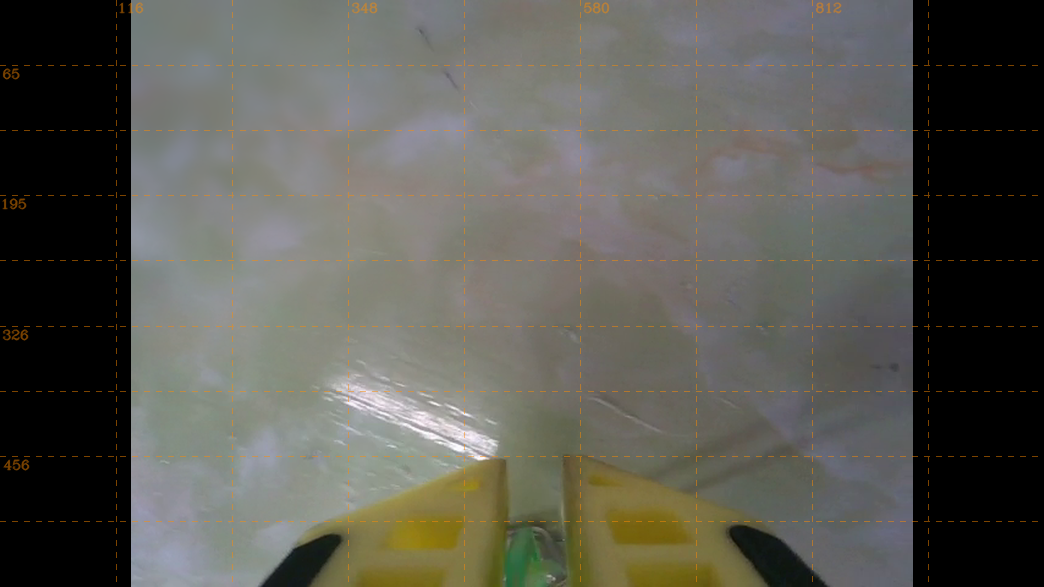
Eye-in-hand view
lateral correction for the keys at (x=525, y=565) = 0.2 centimetres left
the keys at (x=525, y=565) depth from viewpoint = 10.5 centimetres
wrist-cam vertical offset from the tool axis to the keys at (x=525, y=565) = 2.6 centimetres down
